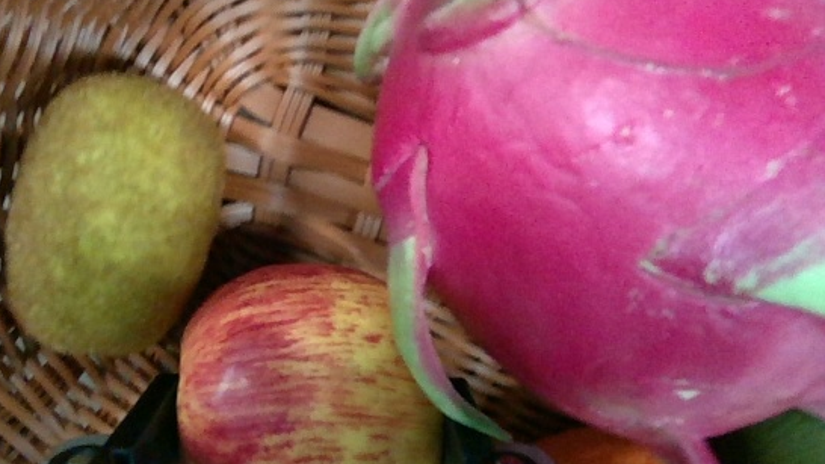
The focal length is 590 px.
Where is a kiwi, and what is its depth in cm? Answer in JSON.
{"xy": [109, 215], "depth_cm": 12.1}
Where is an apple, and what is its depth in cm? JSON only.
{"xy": [307, 387], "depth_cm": 12.2}
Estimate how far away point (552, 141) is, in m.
0.095
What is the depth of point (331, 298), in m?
0.134
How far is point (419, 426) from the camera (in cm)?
12.7
